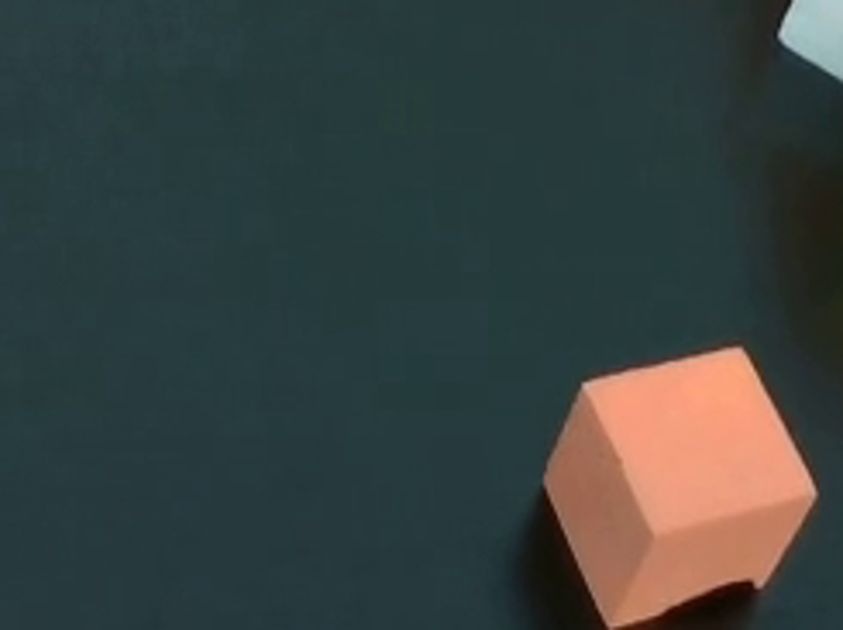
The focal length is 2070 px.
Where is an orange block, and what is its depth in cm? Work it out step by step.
Position in the image: (683, 494)
Endpoints: (557, 518), (795, 449)
Apparent size = √((795 − 557)² + (518 − 449)²) = 248 px
Physical size ≈ 5.3 cm
Distance = focal length × physical size / apparent size = 2070 × 5.3 / 248 = 44.2 cm
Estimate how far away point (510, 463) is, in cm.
44.8
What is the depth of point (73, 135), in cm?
47.7
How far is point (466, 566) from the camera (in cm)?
42.8
